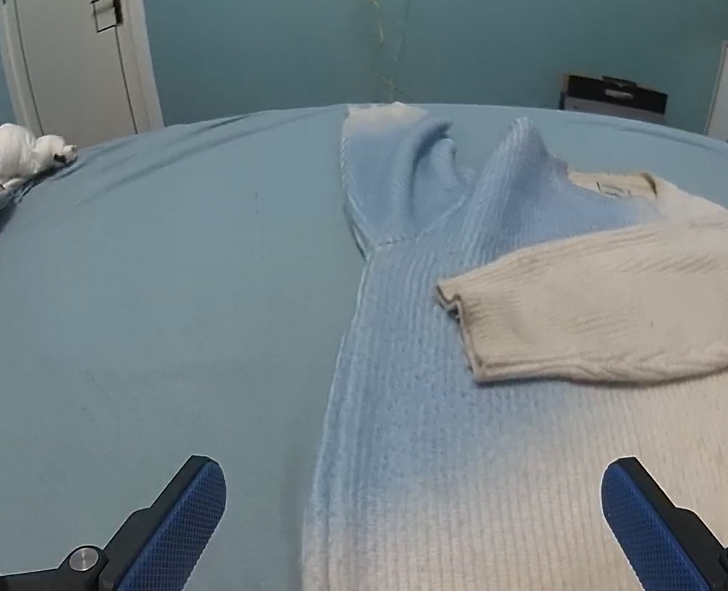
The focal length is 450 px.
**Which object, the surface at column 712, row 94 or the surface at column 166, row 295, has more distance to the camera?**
The surface at column 712, row 94

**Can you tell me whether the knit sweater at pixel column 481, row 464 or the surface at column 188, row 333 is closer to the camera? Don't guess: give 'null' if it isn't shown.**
The knit sweater at pixel column 481, row 464

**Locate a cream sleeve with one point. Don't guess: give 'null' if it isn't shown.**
column 628, row 303

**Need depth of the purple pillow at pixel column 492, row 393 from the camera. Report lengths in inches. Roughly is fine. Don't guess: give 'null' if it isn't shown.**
null

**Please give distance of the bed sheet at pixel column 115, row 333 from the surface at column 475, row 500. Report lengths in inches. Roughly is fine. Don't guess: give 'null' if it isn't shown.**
13 in

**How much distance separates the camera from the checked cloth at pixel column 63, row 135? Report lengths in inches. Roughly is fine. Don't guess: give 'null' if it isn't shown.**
null

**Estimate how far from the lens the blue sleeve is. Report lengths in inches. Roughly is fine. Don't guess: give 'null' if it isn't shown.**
20 in

